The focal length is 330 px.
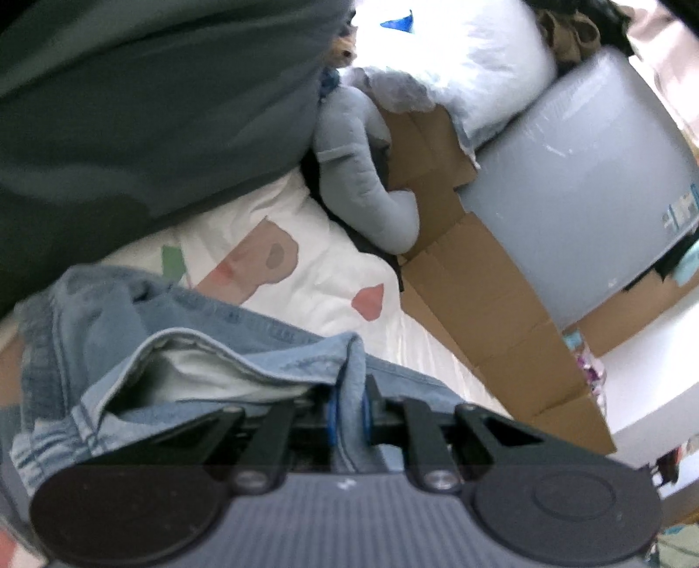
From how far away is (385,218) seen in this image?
19.02 inches

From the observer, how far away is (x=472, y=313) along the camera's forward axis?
68.9 cm

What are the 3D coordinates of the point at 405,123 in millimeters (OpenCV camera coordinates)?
(109, -365, 554)

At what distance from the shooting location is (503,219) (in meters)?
0.603

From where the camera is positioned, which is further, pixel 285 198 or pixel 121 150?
pixel 285 198

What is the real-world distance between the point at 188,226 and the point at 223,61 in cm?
21.2

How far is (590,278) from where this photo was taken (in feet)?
1.840

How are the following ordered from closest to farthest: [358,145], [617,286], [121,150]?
[121,150] < [358,145] < [617,286]

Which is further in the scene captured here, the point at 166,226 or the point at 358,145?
the point at 358,145

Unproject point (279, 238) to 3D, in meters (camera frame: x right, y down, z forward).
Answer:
(-0.093, -0.093, 0.412)

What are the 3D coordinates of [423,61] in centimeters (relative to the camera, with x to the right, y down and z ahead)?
(13.2, -44.2, 43.8)

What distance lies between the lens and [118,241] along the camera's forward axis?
277 millimetres

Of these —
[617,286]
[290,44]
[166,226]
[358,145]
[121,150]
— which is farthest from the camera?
[617,286]

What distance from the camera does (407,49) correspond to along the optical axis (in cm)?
43.8

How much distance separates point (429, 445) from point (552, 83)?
2.498ft

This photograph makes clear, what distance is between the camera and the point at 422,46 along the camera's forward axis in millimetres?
451

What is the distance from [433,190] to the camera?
1.994 ft

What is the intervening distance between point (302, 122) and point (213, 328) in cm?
28.2

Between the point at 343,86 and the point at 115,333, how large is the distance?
0.488 meters

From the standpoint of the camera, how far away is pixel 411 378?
493mm

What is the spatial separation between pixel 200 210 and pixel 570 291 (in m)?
0.720

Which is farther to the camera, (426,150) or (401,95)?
(426,150)

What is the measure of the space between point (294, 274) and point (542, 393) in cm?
63.1
